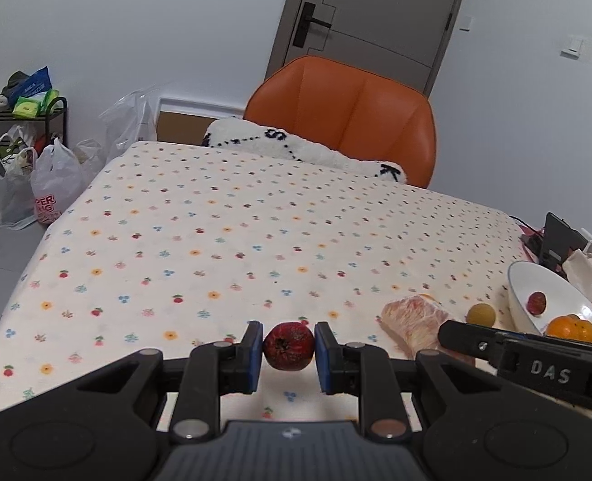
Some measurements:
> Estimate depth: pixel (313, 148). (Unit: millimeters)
Pixel (313, 148) sits about 752 millimeters away.
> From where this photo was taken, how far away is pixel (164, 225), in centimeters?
Somewhere near 28.2 centimeters.
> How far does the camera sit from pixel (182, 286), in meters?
About 0.229 meters from the camera.
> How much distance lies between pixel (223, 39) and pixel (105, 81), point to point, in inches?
About 24.3 inches.
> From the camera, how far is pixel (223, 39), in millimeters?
That's 1365 millimeters.
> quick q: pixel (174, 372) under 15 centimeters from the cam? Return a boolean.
true
